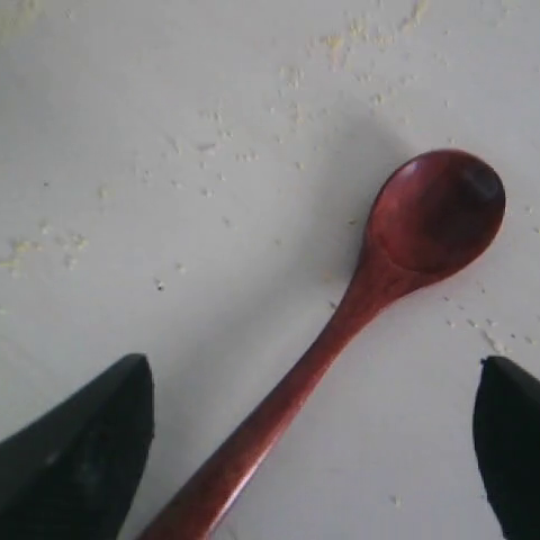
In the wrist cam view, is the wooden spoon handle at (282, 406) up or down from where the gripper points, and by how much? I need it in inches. 1.2 inches down.
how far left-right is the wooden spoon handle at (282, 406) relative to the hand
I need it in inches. Something like 0.4 inches left.
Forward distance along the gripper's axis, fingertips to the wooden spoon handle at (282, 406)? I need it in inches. About 1.4 inches.
